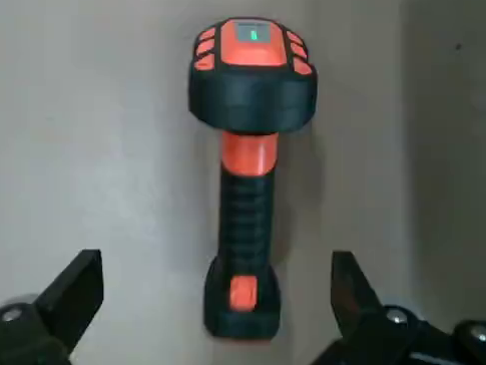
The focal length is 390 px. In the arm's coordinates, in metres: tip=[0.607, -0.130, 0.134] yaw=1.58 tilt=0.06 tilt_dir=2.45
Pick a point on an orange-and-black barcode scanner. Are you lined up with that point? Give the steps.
Orange-and-black barcode scanner: pixel (253, 74)
Going straight down, the gripper lands at: (223, 214)
Error right in the image ≈ 0.016 m
Error up in the image ≈ 0.075 m
Image right, in the arm's axes = (cos(yaw), sin(yaw)) = (cos(1.58), sin(1.58)) = (-0.009, 1.000)
Image up, in the arm's axes = (-sin(yaw), cos(yaw)) = (-1.000, -0.009)
Move = error right * image right + error up * image up = 0.016 * (-0.009, 1.000) + 0.075 * (-1.000, -0.009) = (-0.075, 0.015) m
Goal = tip + move = (0.607, -0.130) + (-0.075, 0.015) = (0.532, -0.115) m
Distance to move = sqrt((-0.075)^2 + 0.015^2) = 0.076 m
Lined up (within 0.02 m)? 0.076 >= 0.02, so no
